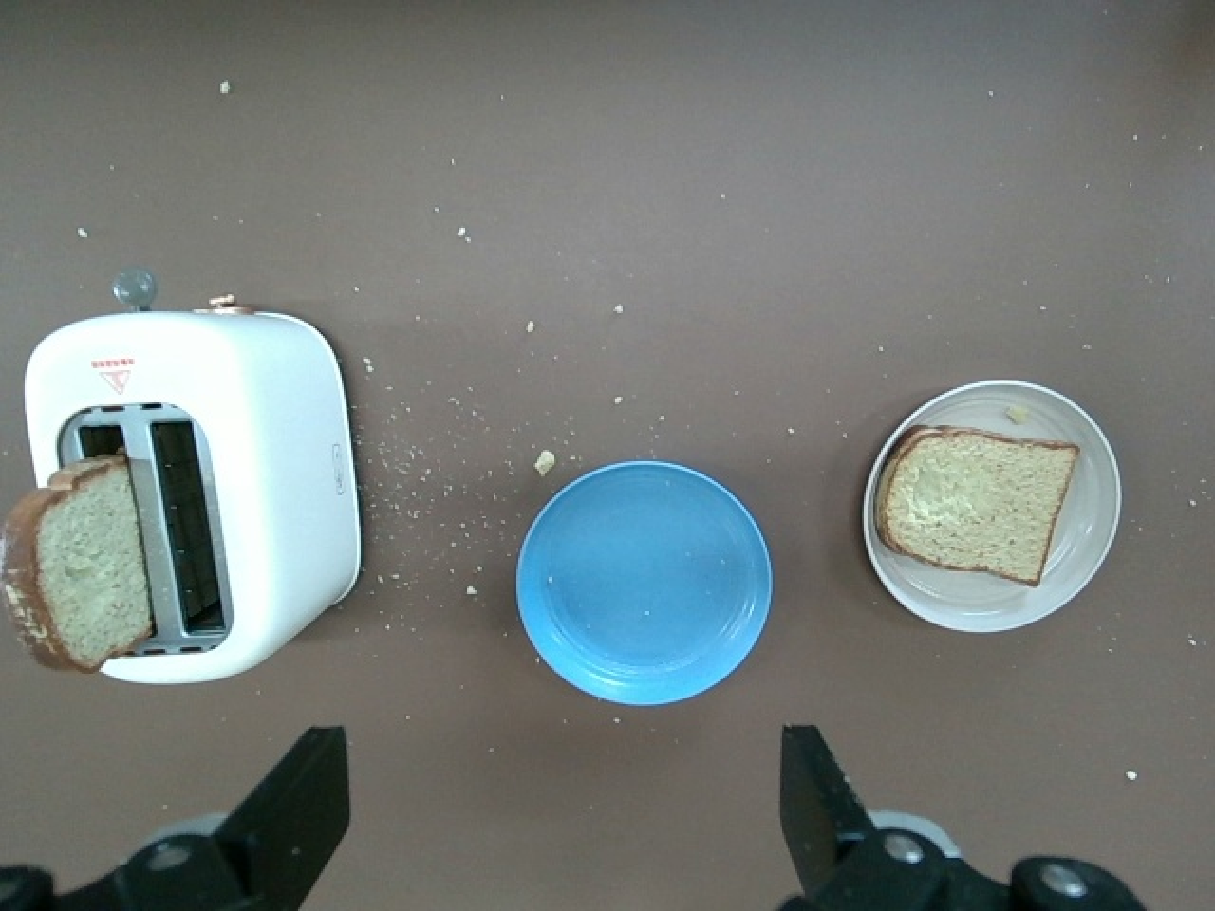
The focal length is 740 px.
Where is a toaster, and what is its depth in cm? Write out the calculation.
Position in the image: (221, 399)
Edge pixels: (171, 312), (226, 677)
Apparent span = √((226 − 171)² + (677 − 312)²) = 369 px
Real span ≈ 21.4 cm
Distance from the camera = focal length × real span ÷ apparent span = 740 × 21.4 ÷ 369 = 42.9 cm
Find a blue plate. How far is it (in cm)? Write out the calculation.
Position in the image: (642, 587)
Edge pixels: (518, 565), (770, 601)
Apparent span = √((770 − 518)² + (601 − 565)²) = 255 px
Real span ≈ 19.8 cm
Distance from the camera = focal length × real span ÷ apparent span = 740 × 19.8 ÷ 255 = 57.5 cm
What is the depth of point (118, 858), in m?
0.637
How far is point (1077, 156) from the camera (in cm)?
53.7
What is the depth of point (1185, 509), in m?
0.580
